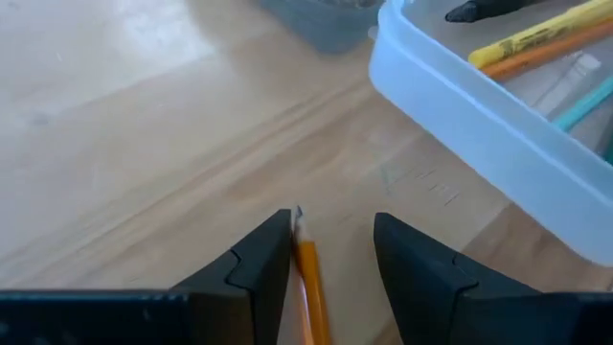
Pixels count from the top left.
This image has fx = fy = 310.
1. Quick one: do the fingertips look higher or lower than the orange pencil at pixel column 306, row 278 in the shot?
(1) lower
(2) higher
(2)
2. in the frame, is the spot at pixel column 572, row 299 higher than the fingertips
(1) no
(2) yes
(1)
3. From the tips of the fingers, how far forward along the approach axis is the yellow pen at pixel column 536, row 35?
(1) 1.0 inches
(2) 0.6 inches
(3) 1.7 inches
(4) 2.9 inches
(4)
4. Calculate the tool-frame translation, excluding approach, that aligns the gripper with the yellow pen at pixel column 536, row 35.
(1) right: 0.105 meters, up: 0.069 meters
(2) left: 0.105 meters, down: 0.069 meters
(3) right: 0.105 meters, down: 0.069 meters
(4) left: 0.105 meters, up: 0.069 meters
(1)
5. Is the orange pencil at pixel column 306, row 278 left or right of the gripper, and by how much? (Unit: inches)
left: 0.4 inches
